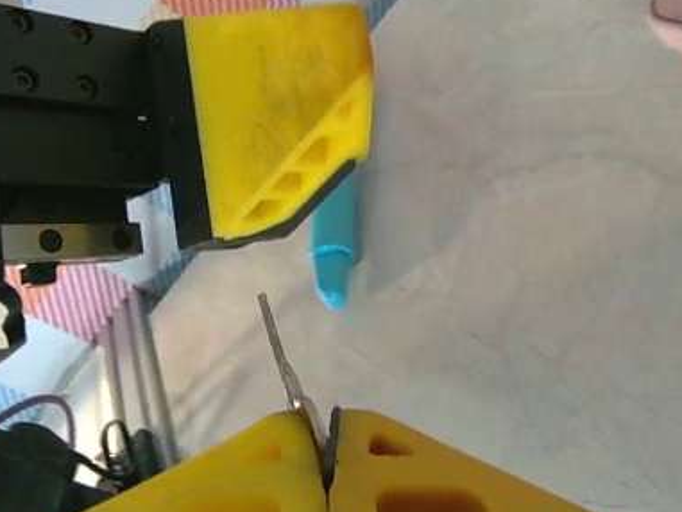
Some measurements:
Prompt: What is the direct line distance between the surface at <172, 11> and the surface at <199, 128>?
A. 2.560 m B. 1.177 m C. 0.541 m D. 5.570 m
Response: C

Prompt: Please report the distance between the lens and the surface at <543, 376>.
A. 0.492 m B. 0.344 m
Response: B

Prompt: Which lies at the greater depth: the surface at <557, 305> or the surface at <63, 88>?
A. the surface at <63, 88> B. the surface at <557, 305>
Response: B

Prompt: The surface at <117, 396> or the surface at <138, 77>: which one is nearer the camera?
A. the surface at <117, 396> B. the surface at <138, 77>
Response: B

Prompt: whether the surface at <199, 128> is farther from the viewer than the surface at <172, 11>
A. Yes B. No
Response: B

